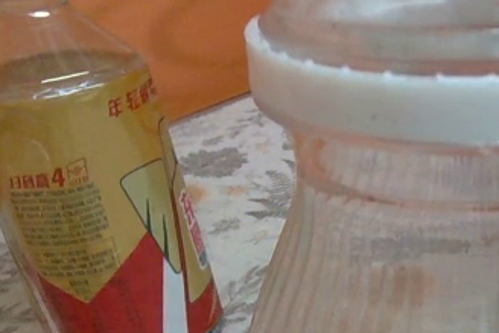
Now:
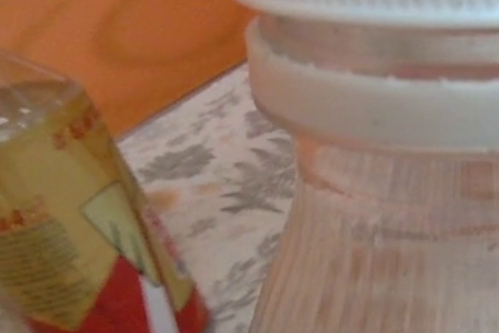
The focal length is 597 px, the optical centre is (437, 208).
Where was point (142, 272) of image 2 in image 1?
[166, 255]
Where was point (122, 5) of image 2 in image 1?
[184, 4]
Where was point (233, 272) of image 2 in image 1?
[249, 276]
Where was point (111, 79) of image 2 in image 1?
[160, 73]
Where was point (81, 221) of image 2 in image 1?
[118, 192]
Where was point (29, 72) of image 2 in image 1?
[99, 37]
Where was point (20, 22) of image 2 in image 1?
[86, 3]
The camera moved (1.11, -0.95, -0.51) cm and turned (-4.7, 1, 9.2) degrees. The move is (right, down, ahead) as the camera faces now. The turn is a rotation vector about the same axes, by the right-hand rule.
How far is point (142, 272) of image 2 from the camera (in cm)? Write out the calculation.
Match in image 1: (166, 255)
Lens distortion: small
With the camera's turn undone = (166, 255) rotated by (4.7, -1, -9.2) degrees = (162, 250)
Shift in y = 250 - 272 = -22 px
Pixels from centre = 250 - 208 = 42 px
Depth = (focal length * move down - pixels from centre * move ahead) / shift = (597 * (-0.95) - 42 * (-0.51)) / (-22) = (-567.15 - (-21.42)) / (-22) = -545.73 / (-22) = 24.8 cm
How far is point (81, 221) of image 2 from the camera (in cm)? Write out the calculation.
Match in image 1: (118, 192)
Lens distortion: small
With the camera's turn undone = (118, 192) rotated by (4.7, -1, -9.2) degrees = (101, 195)
Shift in y = 195 - 221 = -26 px
Pixels from centre = 195 - 208 = -13 px
Depth = (focal length * move down - pixels from centre * move ahead) / shift = (597 * (-0.95) - (-13) * (-0.51)) / (-26) = (-567.15 - 6.63) / (-26) = -573.78 / (-26) = 22.1 cm
